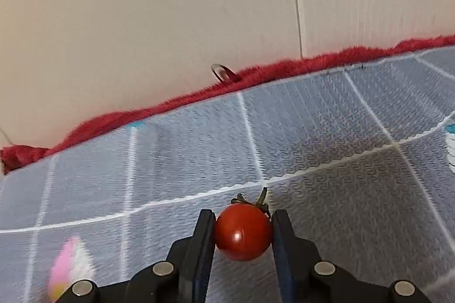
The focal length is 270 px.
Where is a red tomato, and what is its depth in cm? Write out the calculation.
Position in the image: (242, 229)
Opposite edges: (222, 211), (263, 252)
Span in pixels = sqrt((263 - 222)**2 + (252 - 211)**2) = 58 px
Actual span ~ 2.5 cm
Depth = focal length * actual span / span in pixels = 270 * 2.5 / 58 = 11.6 cm
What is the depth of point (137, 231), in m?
0.170
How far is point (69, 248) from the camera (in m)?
0.167
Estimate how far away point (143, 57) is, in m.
0.245
